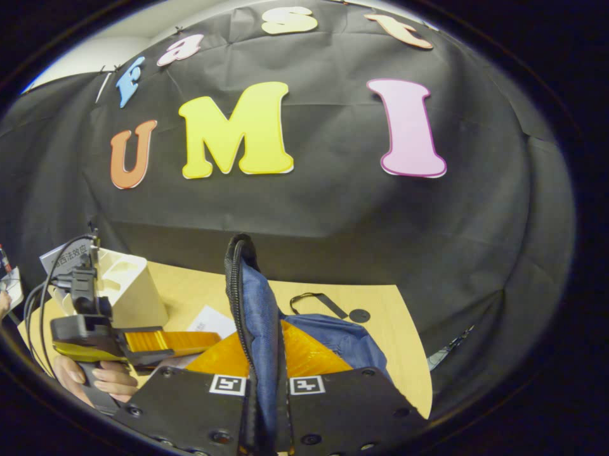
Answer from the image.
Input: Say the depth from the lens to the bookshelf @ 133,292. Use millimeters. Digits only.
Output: 266
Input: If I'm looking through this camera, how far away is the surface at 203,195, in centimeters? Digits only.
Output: 54.0
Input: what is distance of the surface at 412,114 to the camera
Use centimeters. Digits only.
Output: 35.5
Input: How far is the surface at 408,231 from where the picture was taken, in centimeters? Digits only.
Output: 48.1
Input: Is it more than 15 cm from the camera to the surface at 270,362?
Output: no
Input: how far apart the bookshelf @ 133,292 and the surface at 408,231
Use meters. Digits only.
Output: 0.654
